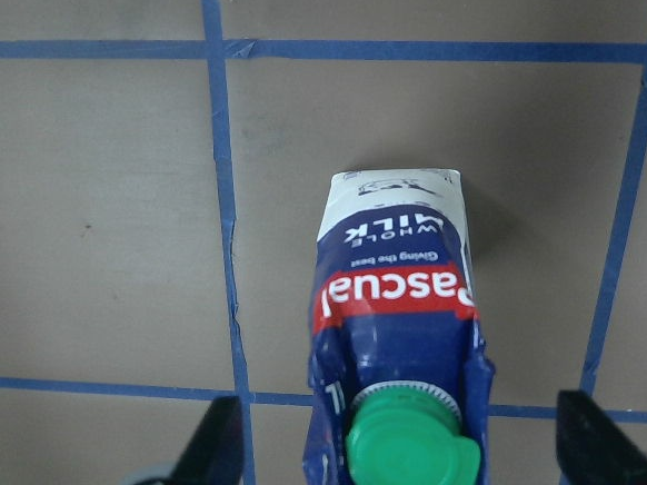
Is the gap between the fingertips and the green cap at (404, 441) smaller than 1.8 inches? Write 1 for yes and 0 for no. 1
